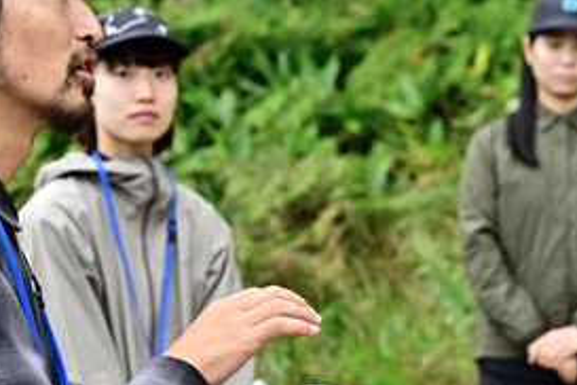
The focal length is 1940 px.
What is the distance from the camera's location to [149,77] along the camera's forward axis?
4.90m

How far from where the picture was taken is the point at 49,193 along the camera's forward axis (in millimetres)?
4785

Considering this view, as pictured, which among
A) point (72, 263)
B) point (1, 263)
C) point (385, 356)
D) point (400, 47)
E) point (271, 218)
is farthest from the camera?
point (400, 47)

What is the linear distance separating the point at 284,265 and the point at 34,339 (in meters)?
8.07

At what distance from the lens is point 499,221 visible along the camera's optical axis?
20.4ft

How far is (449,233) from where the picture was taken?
1047 cm

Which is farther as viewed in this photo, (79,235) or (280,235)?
(280,235)

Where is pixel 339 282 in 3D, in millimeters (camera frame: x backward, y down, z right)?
(-10206, 471, 265)

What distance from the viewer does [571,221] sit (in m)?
6.15

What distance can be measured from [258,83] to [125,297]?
856 cm

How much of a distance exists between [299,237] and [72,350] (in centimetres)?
611

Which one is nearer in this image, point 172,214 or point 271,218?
point 172,214

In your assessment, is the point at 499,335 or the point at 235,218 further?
the point at 235,218

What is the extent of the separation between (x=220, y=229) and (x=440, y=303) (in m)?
4.56

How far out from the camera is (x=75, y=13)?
257 centimetres

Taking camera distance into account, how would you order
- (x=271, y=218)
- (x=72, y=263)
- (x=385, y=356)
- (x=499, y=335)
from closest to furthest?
(x=72, y=263)
(x=499, y=335)
(x=385, y=356)
(x=271, y=218)

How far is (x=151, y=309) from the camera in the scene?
4.77 meters

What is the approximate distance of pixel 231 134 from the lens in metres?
12.0

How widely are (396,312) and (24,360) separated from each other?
295 inches

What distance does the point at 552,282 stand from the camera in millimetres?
6134

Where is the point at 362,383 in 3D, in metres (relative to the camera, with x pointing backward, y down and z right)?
(-9.10, 0.89, 0.35)

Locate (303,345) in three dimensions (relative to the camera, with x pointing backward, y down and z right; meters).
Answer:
(-9.61, 0.76, 0.07)

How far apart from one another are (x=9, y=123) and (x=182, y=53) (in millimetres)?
2512
